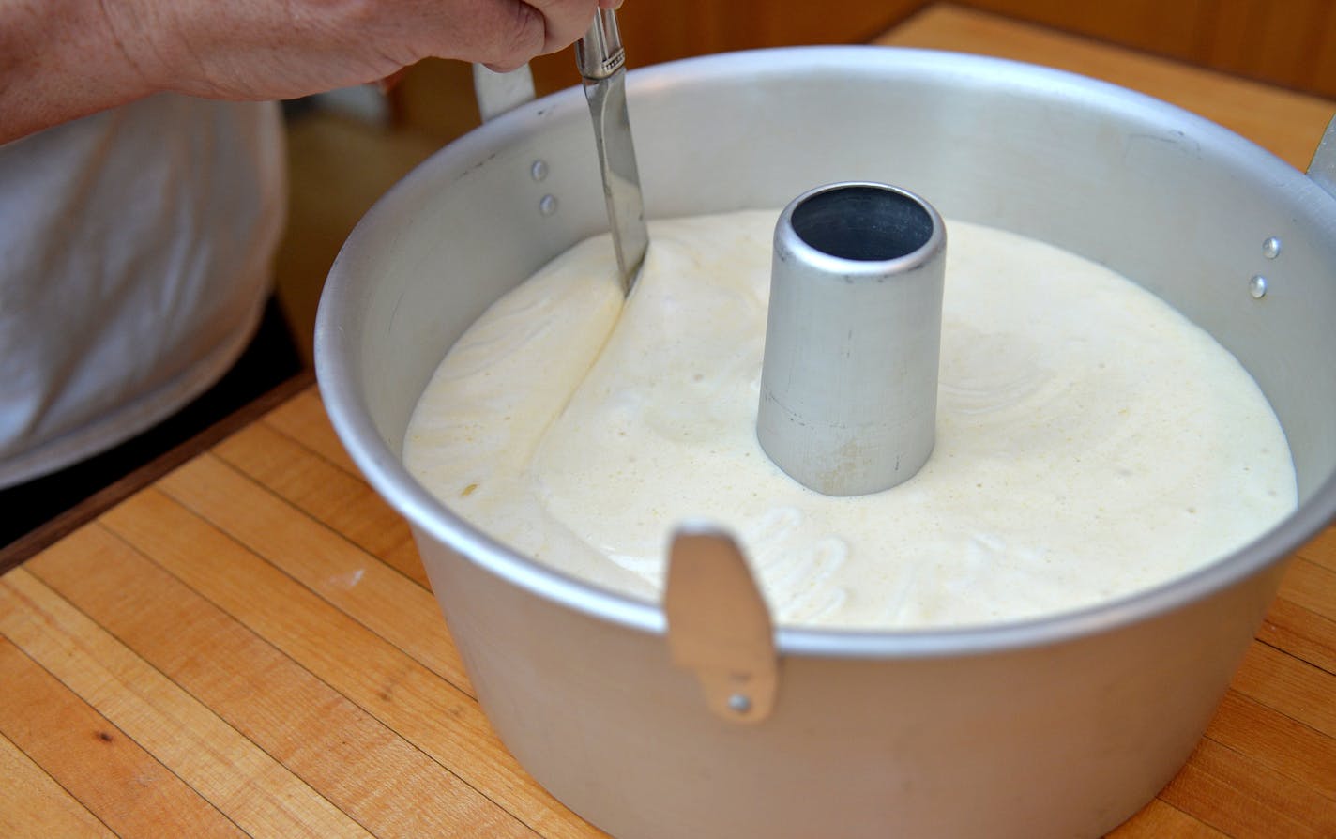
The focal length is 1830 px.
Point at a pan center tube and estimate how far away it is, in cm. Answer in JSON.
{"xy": [853, 338], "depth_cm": 47.0}
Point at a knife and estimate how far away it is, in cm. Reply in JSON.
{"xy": [614, 141], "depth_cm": 53.8}
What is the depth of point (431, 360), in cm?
53.8
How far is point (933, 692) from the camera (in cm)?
39.7
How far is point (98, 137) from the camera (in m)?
0.545
